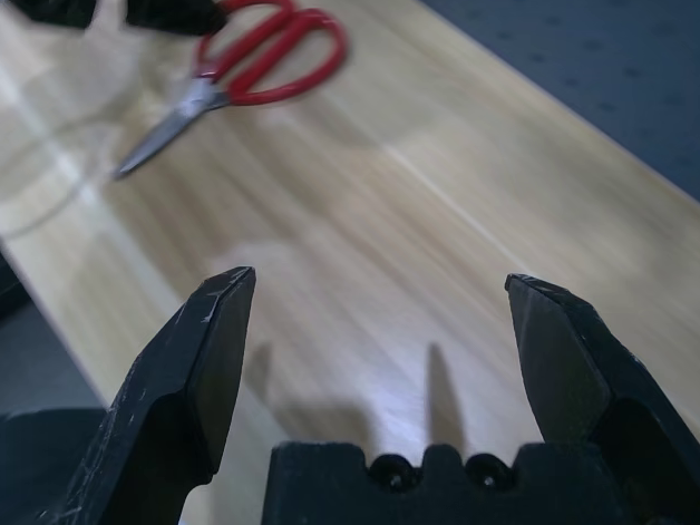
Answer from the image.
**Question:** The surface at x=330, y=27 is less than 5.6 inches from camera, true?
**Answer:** No

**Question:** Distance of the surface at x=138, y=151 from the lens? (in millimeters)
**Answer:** Close to 250 millimeters.

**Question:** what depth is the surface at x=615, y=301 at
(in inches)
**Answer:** The depth is 8.4 inches.

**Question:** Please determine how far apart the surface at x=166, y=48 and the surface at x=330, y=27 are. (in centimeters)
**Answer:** That's roughly 10.7 centimeters.

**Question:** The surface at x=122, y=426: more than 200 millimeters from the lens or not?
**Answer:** No

